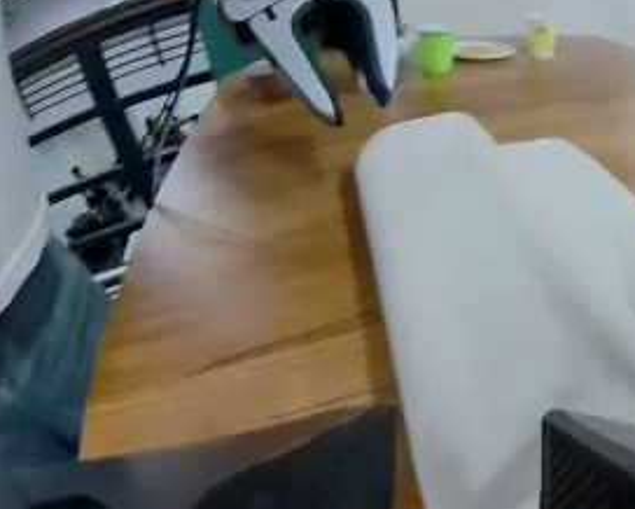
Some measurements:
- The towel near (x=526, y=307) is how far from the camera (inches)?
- Its depth is about 6.7 in.
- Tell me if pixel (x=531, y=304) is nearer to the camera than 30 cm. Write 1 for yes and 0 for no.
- 1
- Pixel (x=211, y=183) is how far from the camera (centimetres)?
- About 40.4 cm.
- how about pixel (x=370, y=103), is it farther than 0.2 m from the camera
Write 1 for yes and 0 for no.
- 1
